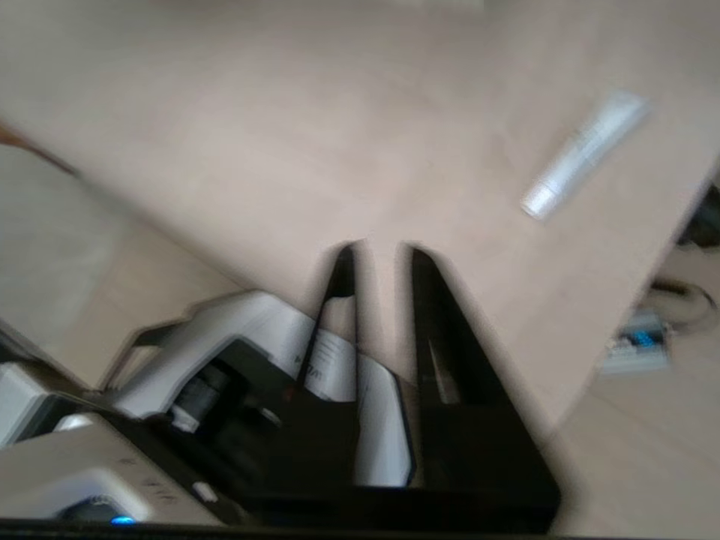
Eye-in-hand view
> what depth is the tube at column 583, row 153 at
23.3 cm.
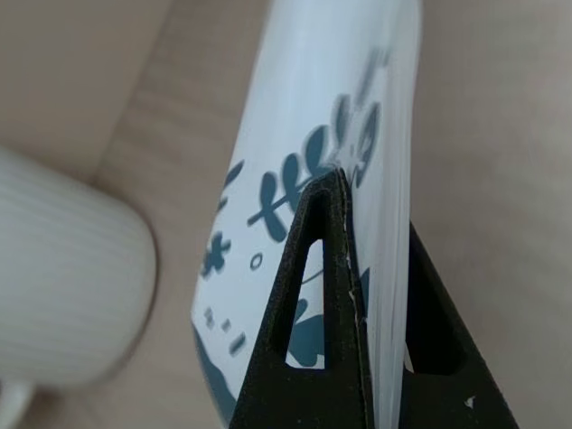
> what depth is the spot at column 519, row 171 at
17.8 cm.
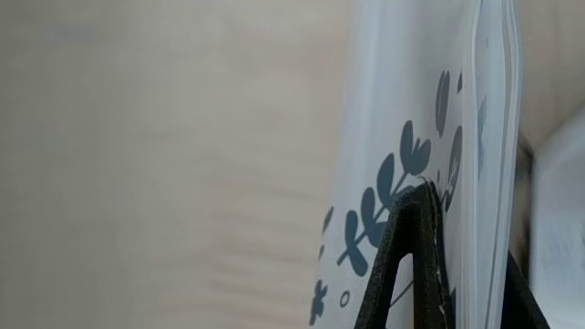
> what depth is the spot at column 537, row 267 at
71.7 cm.
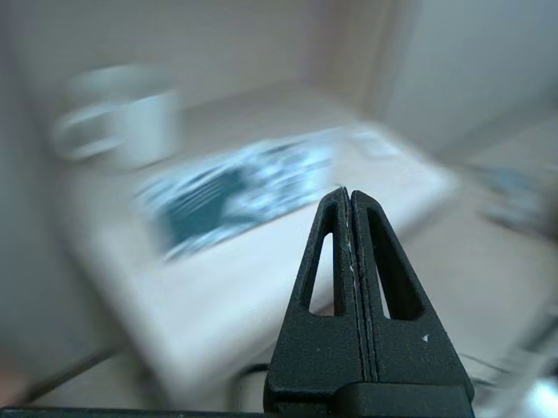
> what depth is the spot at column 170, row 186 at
36.1 cm.
